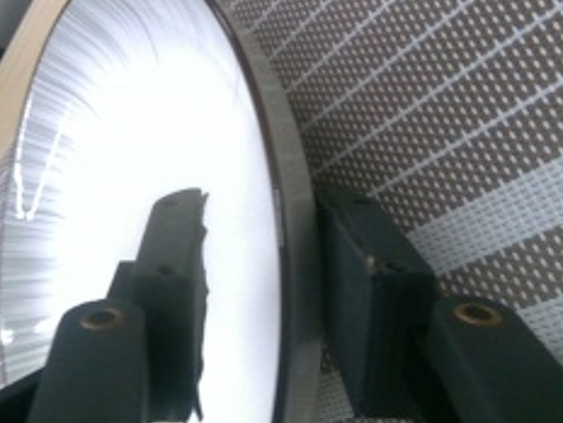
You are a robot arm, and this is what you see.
- Work out how far the surface at (35, 83) is from the surface at (117, 188).
Options: 8.6 centimeters | 5.1 centimeters
- 5.1 centimeters
- how far away is the surface at (10, 368) from the camera in this shot
Options: 21.0 centimeters | 9.9 centimeters
- 21.0 centimeters
- Quick one: depth of the surface at (309, 193)?
Options: 3.3 centimeters | 9.5 centimeters | 15.9 centimeters | 5.6 centimeters
- 9.5 centimeters
- At what distance from the camera does the surface at (117, 6) appear?
Options: 24.5 centimeters | 15.9 centimeters | 37.6 centimeters
- 15.9 centimeters
- At what distance from the camera does the surface at (78, 69) appear?
Options: 18.2 centimeters | 27.0 centimeters | 12.3 centimeters | 8.3 centimeters
- 18.2 centimeters
- How far from the camera would you say the surface at (117, 188) is?
Options: 42.4 centimeters | 19.9 centimeters
- 19.9 centimeters
- Give the depth of the surface at (35, 83) relative to the camera.
Options: 19.0 centimeters | 9.2 centimeters | 4.5 centimeters
- 19.0 centimeters
